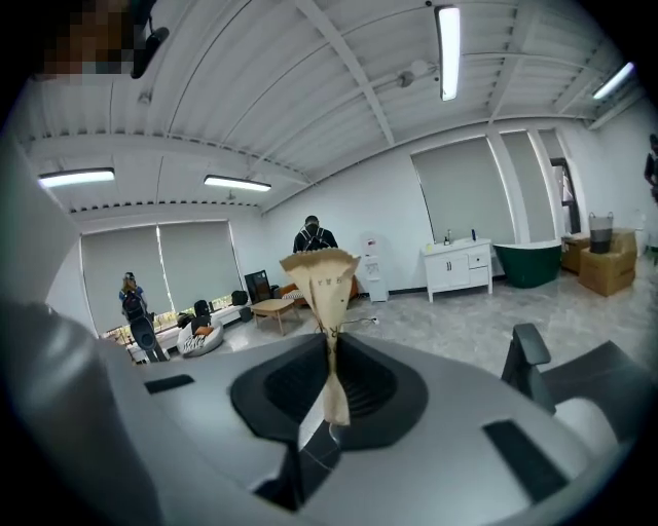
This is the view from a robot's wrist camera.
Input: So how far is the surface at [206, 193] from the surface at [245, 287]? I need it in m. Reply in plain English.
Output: The 3D distance between the surface at [206, 193] and the surface at [245, 287] comes to 2.49 m.
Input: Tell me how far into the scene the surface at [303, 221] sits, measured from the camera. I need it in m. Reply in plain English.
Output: The depth at the surface at [303, 221] is 3.67 m.
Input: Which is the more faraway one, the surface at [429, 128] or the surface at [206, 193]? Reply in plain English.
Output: Given the surface at [429, 128] and the surface at [206, 193], the farther one from the lens is the surface at [206, 193].
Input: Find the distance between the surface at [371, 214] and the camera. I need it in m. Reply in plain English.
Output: The camera sees the surface at [371, 214] at a depth of 2.87 m.
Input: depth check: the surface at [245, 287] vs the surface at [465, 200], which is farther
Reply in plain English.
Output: Of the pair the surface at [245, 287] and the surface at [465, 200], the one farther out is the surface at [245, 287].
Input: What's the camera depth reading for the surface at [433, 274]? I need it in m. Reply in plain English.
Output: In camera coordinates, the surface at [433, 274] has a depth of 2.08 m.
